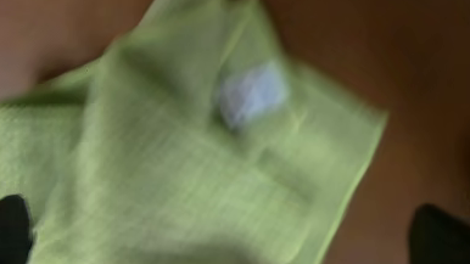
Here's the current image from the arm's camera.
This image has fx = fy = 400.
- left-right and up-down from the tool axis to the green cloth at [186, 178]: 2 cm left, then 6 cm down
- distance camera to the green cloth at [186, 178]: 21 cm
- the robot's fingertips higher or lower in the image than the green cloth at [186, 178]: lower
